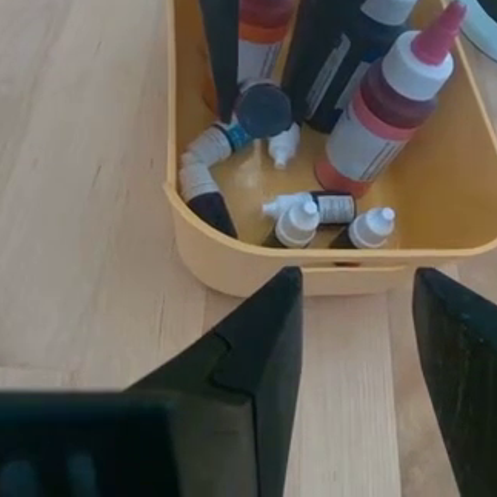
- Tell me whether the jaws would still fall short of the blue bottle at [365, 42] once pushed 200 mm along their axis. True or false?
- false
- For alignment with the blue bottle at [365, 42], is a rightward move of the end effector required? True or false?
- true
